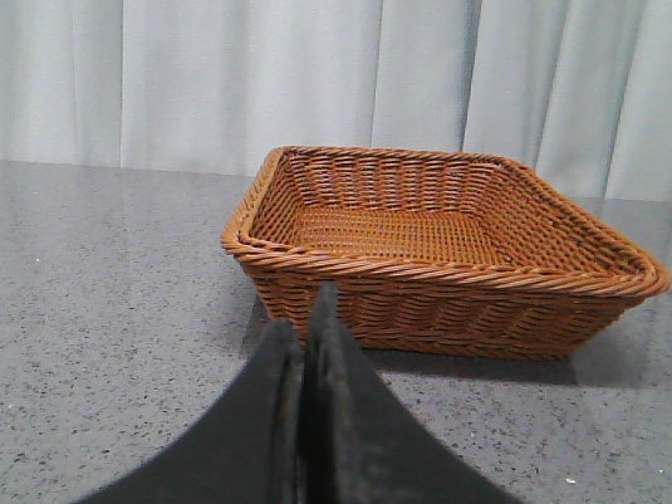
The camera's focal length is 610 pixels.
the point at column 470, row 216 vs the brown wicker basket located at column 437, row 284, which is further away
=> The point at column 470, row 216 sits farther back.
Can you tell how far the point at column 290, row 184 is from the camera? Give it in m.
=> 0.601m or so.
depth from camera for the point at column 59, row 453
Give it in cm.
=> It's 26.4cm away.
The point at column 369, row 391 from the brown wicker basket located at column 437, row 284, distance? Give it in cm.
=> Roughly 23.0cm.
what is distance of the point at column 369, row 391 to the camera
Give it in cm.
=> It's 9.1cm away.
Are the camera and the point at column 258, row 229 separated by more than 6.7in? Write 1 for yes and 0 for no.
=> 1
